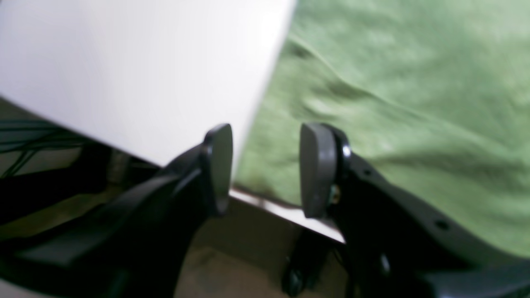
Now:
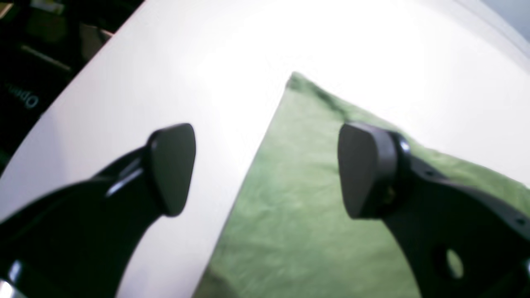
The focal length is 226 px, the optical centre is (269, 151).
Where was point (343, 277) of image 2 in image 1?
[496, 71]
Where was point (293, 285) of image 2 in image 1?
[417, 78]
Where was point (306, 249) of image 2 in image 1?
[442, 28]
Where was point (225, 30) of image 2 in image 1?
out of view
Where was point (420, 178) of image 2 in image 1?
on the gripper
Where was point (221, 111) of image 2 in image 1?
out of view
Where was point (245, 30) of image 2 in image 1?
out of view
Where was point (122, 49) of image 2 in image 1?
out of view
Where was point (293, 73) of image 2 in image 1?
out of view
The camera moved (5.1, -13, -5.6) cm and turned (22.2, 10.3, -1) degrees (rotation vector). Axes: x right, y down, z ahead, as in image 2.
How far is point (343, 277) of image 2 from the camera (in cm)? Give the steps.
Same point in image 1: (496, 71)
Lens distortion: small
Corrected for the turn = (496, 71) rotated by (-22.2, -10.3, 1) degrees = (419, 169)
Disparity in y = 169 - 277 = -108 px
Pixels from centre = 169 - 151 = 18 px
Depth = (focal length · move down - pixels from centre · move ahead) / disparity = (226 · (-13) - 18 · (-5.6)) / (-108) = (-2938 - (-100.8)) / (-108) = -2837.2 / (-108) = 26.3 cm
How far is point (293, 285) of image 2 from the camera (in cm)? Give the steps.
Same point in image 1: (417, 78)
Lens distortion: small
Corrected for the turn = (417, 78) rotated by (-22.2, -10.3, 1) degrees = (360, 172)
Disparity in y = 172 - 285 = -113 px
Pixels from centre = 172 - 151 = 21 px
Depth = (focal length · move down - pixels from centre · move ahead) / disparity = (226 · (-13) - 21 · (-5.6)) / (-113) = (-2938 - (-117.6)) / (-113) = -2820.4 / (-113) = 25.0 cm
